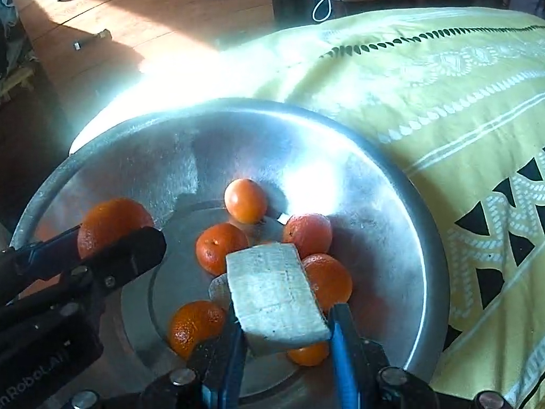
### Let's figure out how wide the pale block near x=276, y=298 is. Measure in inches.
Approximately 1.2 inches.

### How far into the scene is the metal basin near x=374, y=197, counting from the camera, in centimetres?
Approximately 23.1 centimetres.

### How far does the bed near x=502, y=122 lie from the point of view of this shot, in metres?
Approximately 0.351 metres.

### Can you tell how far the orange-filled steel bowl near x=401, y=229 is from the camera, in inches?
Approximately 8.3 inches.

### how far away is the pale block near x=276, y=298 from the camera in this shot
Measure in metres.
Approximately 0.120 metres.

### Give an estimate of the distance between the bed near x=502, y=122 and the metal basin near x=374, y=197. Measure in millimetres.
Approximately 288 millimetres.

